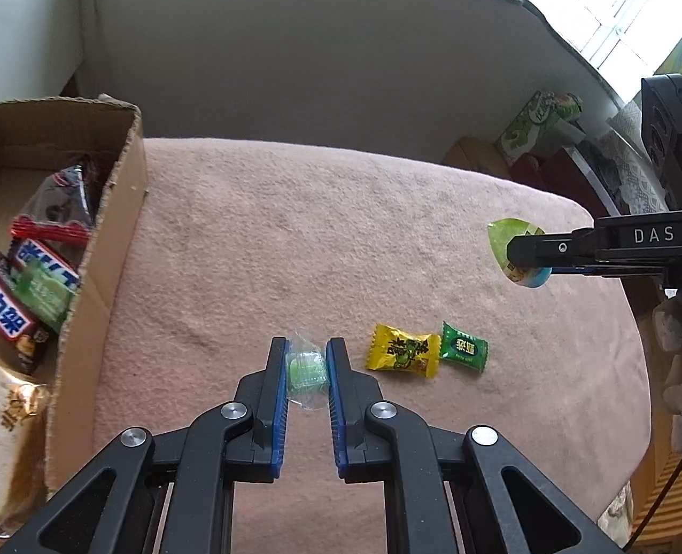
[request] How far is pixel 532,341 from where the picture was taken?
[reply] Around 25.1 centimeters.
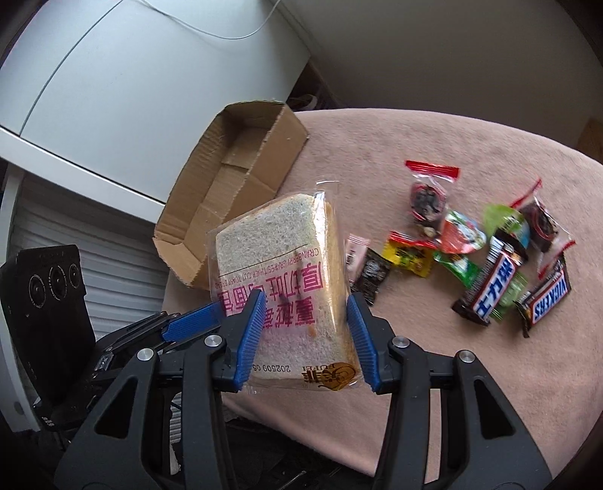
[request] How far is pixel 282,407 from where the picture was taken?
[reply] Around 21.3 centimeters.
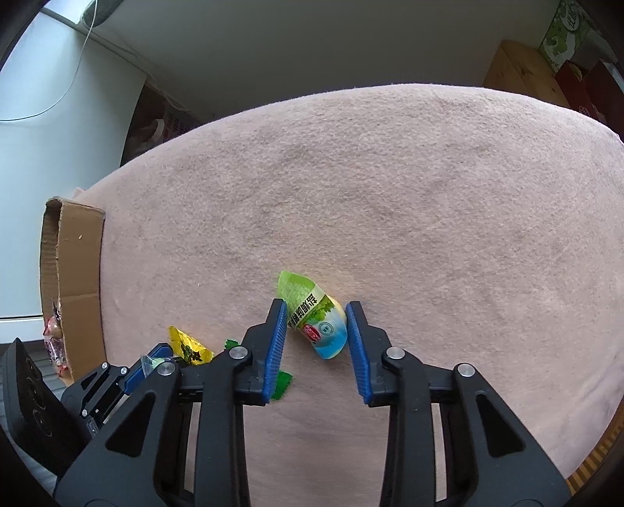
[request] How far is pixel 330,442 from where the picture was taken?
[reply] Around 12.1 centimeters.
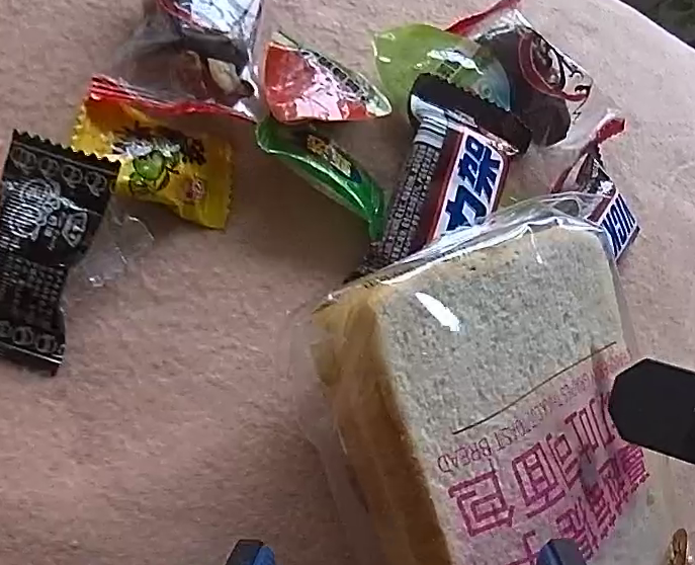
[request] How far is pixel 362,291 from where the picture was taken?
[reply] Around 12.7 centimeters.
